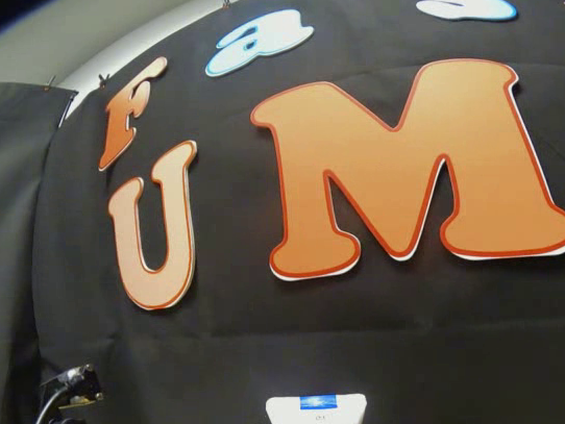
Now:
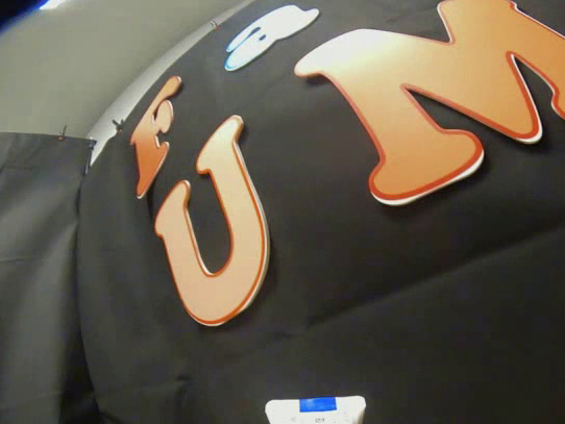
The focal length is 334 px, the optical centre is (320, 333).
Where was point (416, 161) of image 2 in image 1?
[306, 250]
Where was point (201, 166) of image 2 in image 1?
[155, 174]
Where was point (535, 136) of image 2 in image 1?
[405, 256]
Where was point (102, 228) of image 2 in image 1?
[63, 190]
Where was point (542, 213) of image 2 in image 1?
[381, 314]
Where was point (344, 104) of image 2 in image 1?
[275, 168]
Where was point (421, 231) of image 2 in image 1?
[295, 302]
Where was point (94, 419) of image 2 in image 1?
[36, 364]
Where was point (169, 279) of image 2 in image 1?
[113, 256]
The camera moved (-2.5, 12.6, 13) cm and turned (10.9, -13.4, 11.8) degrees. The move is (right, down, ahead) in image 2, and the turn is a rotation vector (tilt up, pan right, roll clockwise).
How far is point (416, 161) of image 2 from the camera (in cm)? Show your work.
Match in image 1: (306, 250)
Lens distortion: too large to triangulate
Depth ≈ 25.0 cm
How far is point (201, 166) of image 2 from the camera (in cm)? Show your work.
Match in image 1: (155, 174)
Lens distortion: too large to triangulate
Depth ≈ 42.9 cm
